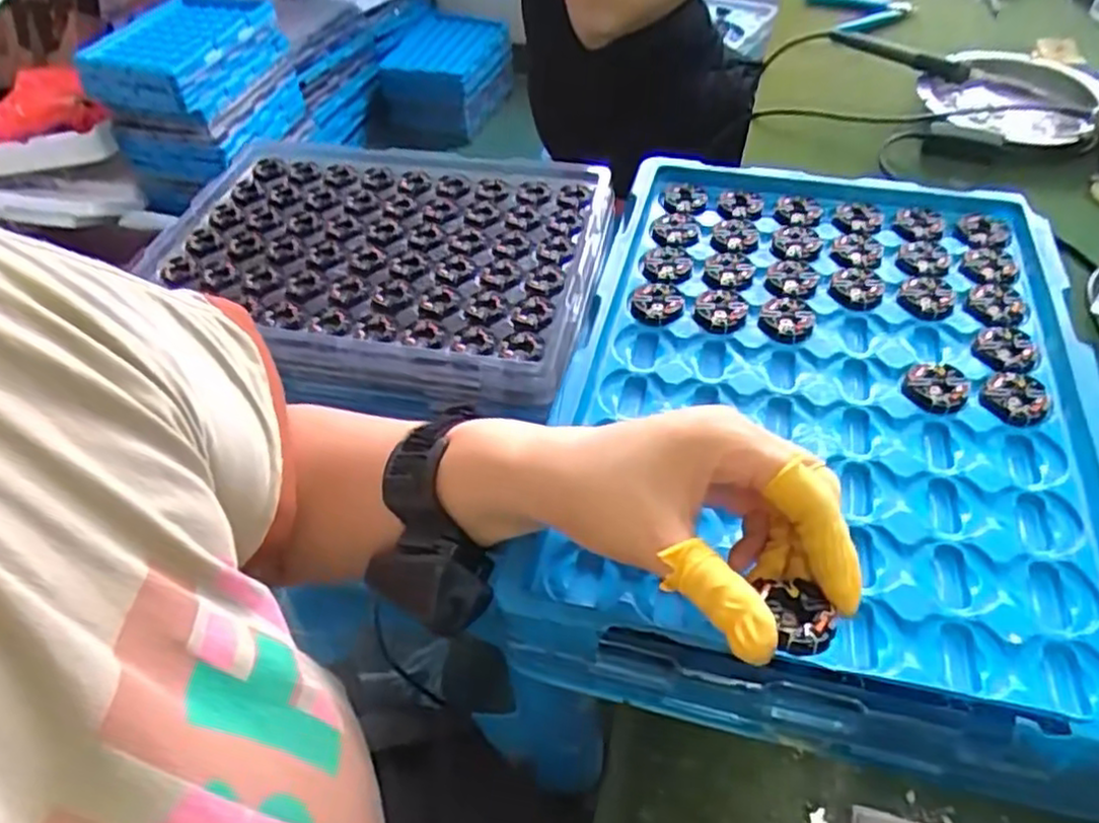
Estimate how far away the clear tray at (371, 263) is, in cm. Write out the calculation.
Edges: (135, 262), (592, 302)
Physical size: about 40.3 cm
Size in the image = sqrt((592 - 135)^2 + (302 - 262)^2) = 459 px
Focal length: about 720 px
Depth = focal length * physical size / size in the image = 720 * 40.3 / 459 = 63.2 cm
